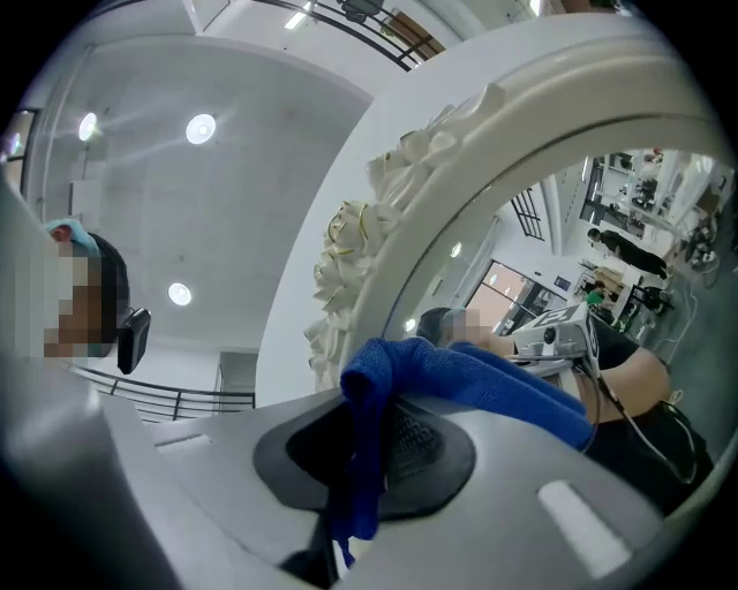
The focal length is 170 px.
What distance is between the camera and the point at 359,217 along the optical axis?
119 millimetres

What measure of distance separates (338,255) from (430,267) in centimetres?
7.4

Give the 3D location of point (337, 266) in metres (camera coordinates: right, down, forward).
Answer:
(-0.026, -0.026, 0.137)

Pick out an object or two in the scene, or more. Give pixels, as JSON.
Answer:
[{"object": "cloth", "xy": [462, 373]}, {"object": "mirror glass", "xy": [589, 242]}]

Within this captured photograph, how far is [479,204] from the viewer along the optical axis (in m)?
0.099

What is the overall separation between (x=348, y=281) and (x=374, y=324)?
0.040m

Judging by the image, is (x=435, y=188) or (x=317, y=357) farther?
(x=317, y=357)

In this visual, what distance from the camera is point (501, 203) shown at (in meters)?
0.097

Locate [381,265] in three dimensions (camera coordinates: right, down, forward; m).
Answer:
(0.008, -0.024, 0.123)

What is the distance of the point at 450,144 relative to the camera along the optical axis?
0.246 ft

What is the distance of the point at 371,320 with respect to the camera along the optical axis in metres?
0.139

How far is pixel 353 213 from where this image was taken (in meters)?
0.121

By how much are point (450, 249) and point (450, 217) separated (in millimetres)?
29

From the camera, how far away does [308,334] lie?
0.157 metres

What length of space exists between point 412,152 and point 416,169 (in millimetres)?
13

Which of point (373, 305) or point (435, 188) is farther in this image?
point (373, 305)

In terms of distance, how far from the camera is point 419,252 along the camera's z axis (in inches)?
4.82
